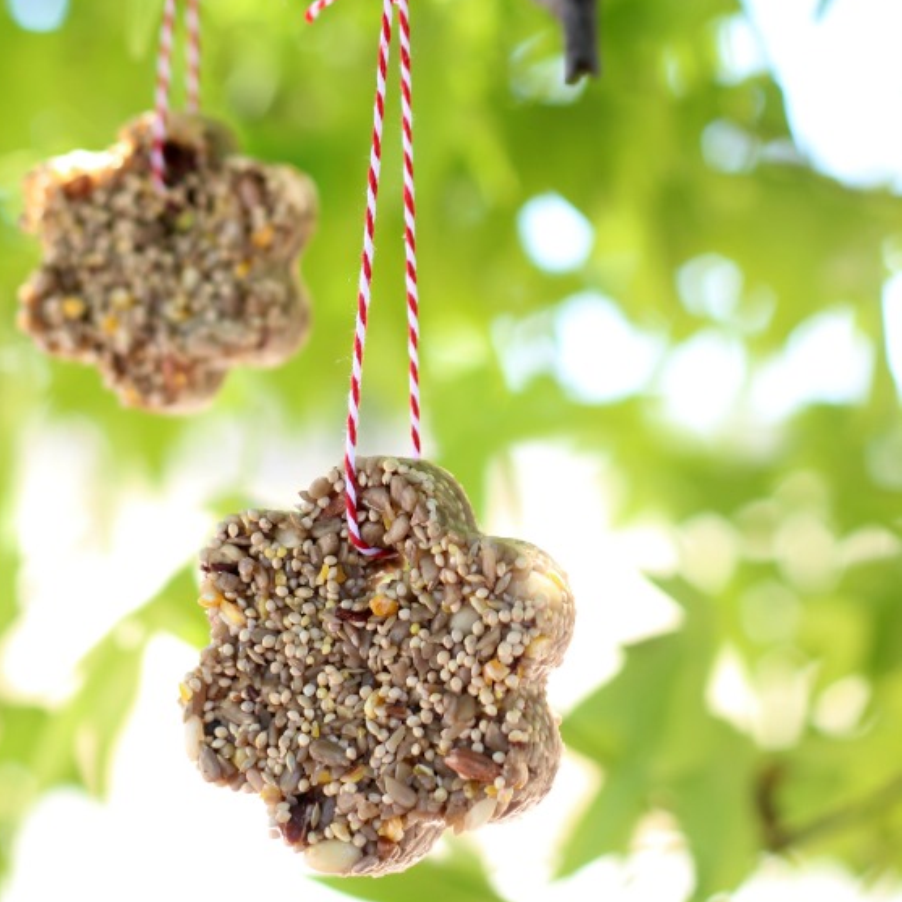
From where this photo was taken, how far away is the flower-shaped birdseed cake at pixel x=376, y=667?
The depth is 50.0 centimetres.
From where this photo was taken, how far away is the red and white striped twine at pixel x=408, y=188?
The depth is 48.0 centimetres.
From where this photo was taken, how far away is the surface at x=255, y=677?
The depth is 51.1 centimetres.
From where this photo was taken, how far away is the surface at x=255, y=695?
The depth is 51.1 centimetres.
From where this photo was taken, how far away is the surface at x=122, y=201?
The depth is 63.6 centimetres.
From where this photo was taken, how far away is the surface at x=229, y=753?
The depth is 50.9 centimetres.
